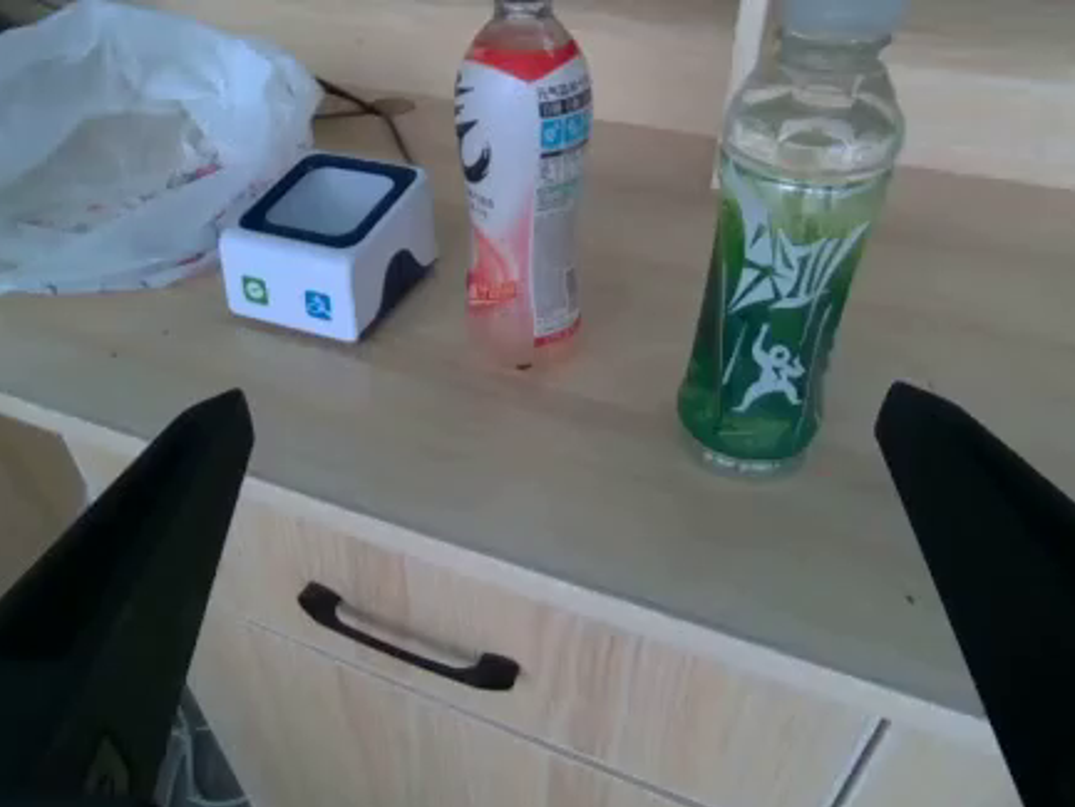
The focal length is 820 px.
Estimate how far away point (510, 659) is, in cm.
42.9
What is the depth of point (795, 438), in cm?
38.9
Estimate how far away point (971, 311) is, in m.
0.514
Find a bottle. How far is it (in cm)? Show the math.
Position in the image: (815, 125)
Edge pixels: (719, 220), (865, 245)
Span in pixels = sqrt((865 - 719)^2 + (245 - 220)^2) = 148 px
True span: about 5.8 cm
Depth = focal length * true span / span in pixels = 820 * 5.8 / 148 = 32.1 cm
